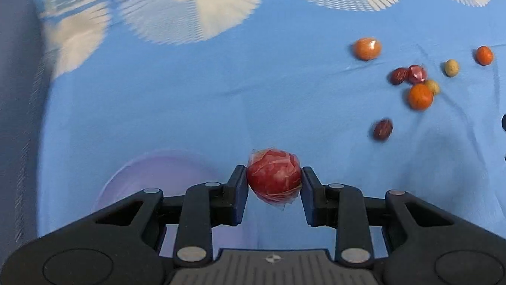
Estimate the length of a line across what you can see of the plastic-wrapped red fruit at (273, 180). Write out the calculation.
Physical size ≈ 2.9 cm
Edges: (272, 148), (274, 203)
Size in pixels = sqrt((274 - 272)^2 + (203 - 148)^2) = 55 px
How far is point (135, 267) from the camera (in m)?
0.050
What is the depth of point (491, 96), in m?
0.380
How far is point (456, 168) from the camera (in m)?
0.324
